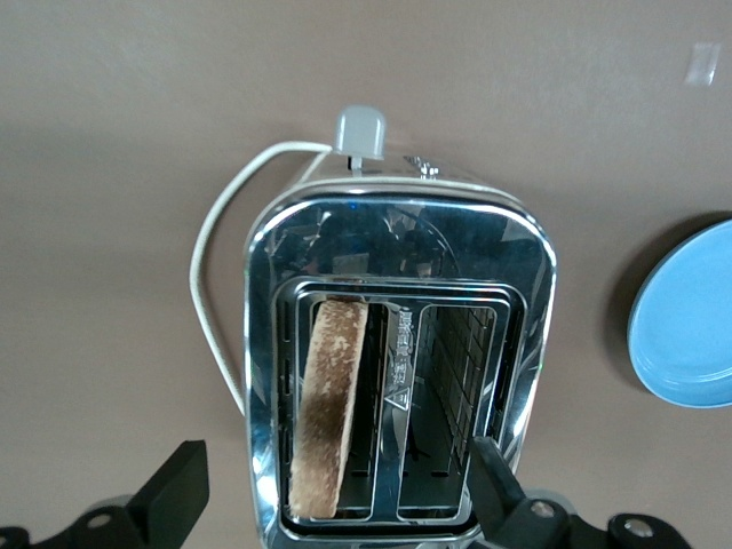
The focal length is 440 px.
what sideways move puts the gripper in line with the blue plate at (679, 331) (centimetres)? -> 31.2 to the right
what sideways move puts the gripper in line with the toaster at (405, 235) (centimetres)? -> 2.6 to the right
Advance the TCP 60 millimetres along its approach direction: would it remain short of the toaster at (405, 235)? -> No
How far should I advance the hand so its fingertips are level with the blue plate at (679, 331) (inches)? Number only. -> 10.4
